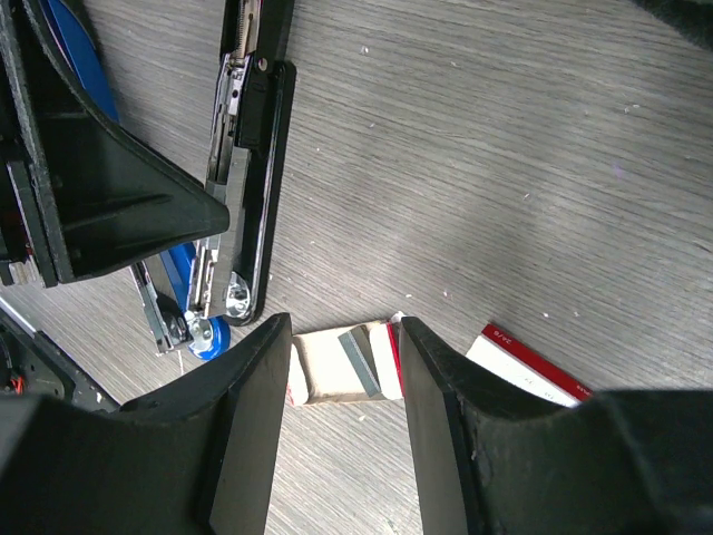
| camera-nearest of the red-labelled box seen at <529, 373> and the small cardboard tray seen at <318, 379> | red-labelled box |
| camera-nearest of the surface at <121, 176> and the surface at <241, 158> | surface at <121, 176> |
| camera-nearest of the surface at <657, 195> and the surface at <446, 245> | surface at <657, 195> |
| camera-nearest of the surface at <667, 319> and the surface at <392, 399> | surface at <667, 319> |
| the staples seen at <359, 362> z-depth (millimeters) | 228 |
| estimated depth of the surface at <377, 508> (millimeters) | 244 |
| true distance the red-labelled box seen at <529, 373> to the staples seen at <359, 362> (millimeters) | 84 |
| 3D distance between the surface at <392, 399> and the surface at <241, 158> (millimeters) | 147 |
